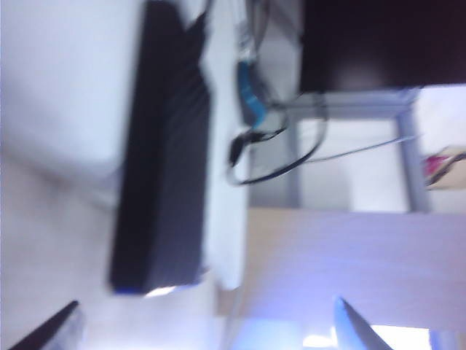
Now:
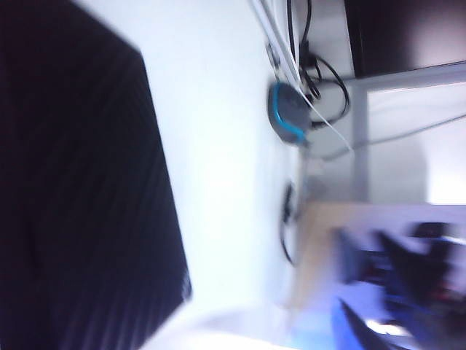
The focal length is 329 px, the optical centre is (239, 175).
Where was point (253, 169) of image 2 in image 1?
[226, 128]
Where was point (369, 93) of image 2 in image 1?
[301, 122]
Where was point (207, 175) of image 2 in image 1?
hidden
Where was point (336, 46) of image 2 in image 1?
[279, 71]
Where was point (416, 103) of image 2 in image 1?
[341, 133]
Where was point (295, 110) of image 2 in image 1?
[260, 92]
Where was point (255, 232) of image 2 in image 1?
[224, 190]
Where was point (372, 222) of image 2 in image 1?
[312, 226]
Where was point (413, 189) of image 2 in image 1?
[339, 206]
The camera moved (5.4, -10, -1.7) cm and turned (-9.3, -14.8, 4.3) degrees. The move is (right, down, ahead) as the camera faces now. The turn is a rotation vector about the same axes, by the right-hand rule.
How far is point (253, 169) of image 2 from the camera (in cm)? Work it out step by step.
Same point in image 1: (226, 128)
Lens distortion: small
Without the rotation = (226, 128) rotated by (9.3, 14.8, -4.3) degrees = (308, 68)
Shift in y = 68 - 169 = -101 px
Pixels from centre = 68 - 175 = -107 px
Depth = (focal length · move down - pixels from centre · move ahead) / shift = (329 · (-10) - (-107) · (-1.7)) / (-101) = (-3290 - 181.9) / (-101) = -3471.9 / (-101) = 34.4 cm
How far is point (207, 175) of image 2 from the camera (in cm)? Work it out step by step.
Same point in image 1: hidden, so can't triangulate
Depth by eye ≈ 24.7 cm
